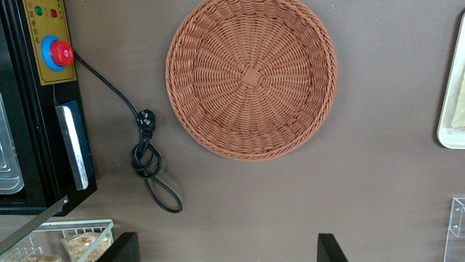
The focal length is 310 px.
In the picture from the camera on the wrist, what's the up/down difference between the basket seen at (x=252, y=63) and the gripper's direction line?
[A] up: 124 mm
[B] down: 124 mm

A

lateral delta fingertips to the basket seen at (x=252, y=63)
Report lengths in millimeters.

Right: 13 mm

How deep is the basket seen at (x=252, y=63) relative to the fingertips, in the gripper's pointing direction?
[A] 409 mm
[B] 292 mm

A

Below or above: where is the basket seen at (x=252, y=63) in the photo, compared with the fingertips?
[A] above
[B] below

A

